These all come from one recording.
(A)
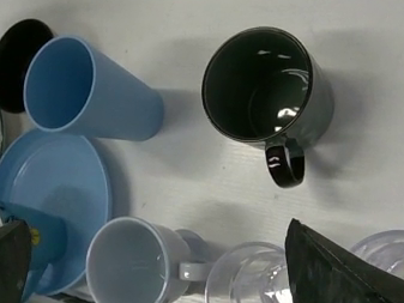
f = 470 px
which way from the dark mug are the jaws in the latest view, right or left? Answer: left
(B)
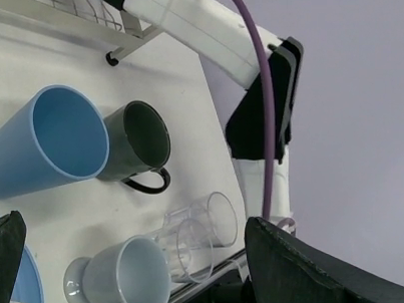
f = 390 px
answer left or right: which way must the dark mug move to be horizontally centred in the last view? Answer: right
